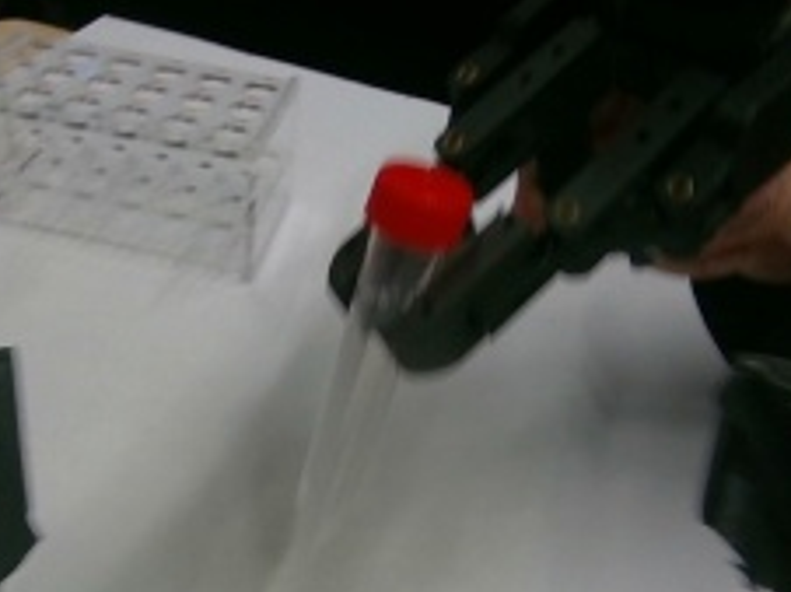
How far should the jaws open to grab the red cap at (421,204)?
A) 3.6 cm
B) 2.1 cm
B)
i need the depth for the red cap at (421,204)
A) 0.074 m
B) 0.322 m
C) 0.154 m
C)
